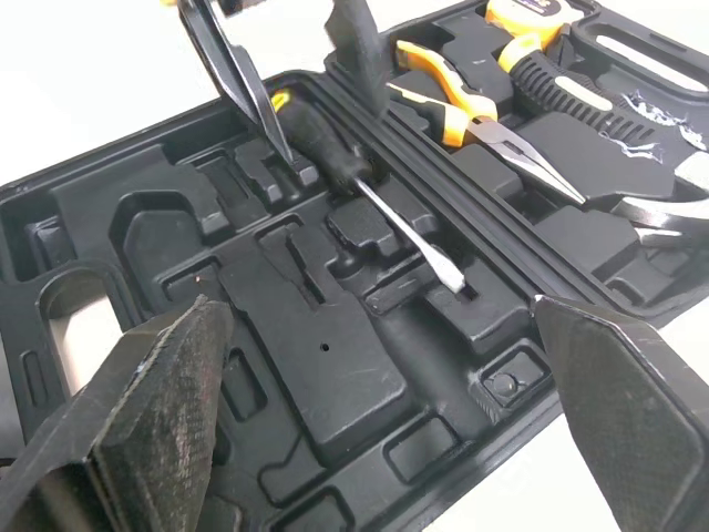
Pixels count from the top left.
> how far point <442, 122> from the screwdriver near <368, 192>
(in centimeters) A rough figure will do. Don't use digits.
six centimetres
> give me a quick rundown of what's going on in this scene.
a black molded tool case lies open on a white surface, with many of its near-side slots empty. a screwdriver rests across the near half, while the far half holds pliers with yellow-orange handles and other tools. dark gripper fingers poke in around the edges of the view.
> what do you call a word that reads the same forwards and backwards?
it's called a palindrome, like "level".
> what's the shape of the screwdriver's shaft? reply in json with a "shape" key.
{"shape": "long, thin and straight"}
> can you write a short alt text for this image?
an open black toolbox with molded slots and a few hand tools, seen between a robot's gripper fingers.
